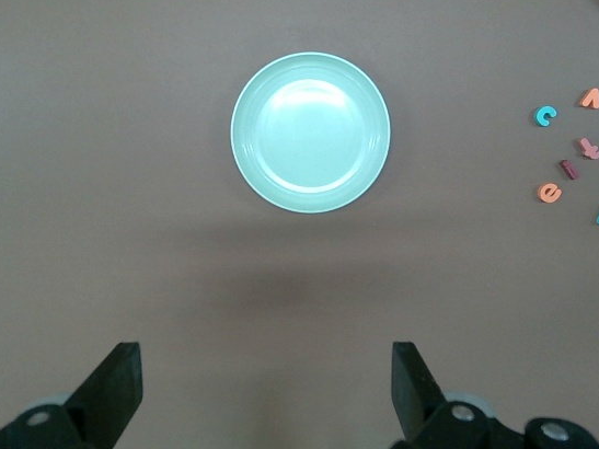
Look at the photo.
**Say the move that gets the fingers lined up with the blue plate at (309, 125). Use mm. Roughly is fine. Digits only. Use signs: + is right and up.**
28, 112

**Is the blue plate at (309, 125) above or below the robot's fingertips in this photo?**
above

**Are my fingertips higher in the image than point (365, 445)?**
yes

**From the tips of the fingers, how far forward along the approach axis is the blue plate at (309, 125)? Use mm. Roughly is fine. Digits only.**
389

